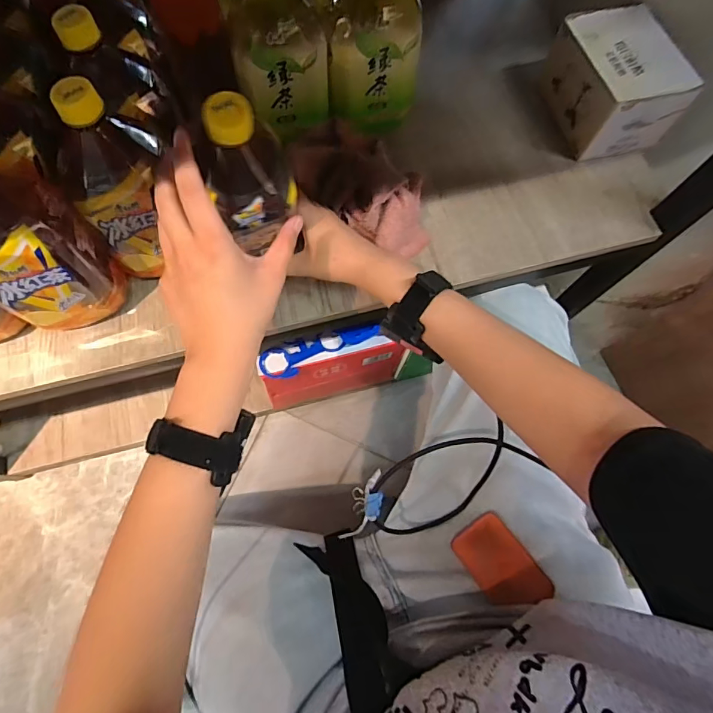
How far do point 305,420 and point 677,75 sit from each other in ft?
2.287

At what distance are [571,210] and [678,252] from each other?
51.0cm

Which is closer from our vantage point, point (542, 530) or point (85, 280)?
point (85, 280)

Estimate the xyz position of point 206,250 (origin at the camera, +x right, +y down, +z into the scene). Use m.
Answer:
(-0.099, -0.069, 0.280)

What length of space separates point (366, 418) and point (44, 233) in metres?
0.644

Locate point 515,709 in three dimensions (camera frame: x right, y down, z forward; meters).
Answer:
(0.087, 0.197, 0.272)

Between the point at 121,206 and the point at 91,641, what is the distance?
1.000 feet

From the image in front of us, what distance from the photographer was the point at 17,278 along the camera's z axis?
0.337 meters

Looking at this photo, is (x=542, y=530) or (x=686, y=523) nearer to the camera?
(x=686, y=523)

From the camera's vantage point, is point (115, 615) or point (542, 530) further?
point (542, 530)

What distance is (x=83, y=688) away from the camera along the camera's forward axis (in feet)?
0.782

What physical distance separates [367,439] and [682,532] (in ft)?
1.955

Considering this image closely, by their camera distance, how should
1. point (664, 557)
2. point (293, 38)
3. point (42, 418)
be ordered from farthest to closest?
point (42, 418), point (293, 38), point (664, 557)

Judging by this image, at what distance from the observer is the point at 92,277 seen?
38.2cm

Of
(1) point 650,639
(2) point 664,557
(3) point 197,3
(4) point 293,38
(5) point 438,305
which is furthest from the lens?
(3) point 197,3

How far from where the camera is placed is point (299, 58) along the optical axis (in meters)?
0.416

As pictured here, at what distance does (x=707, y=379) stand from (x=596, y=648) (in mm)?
599

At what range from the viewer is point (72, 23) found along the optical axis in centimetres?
31.2

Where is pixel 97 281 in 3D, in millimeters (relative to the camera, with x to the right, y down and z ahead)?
(-241, -70, 391)

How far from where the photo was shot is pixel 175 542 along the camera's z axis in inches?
10.58

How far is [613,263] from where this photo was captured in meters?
0.613

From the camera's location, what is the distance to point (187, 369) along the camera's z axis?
300mm

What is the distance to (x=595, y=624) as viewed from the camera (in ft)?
0.943
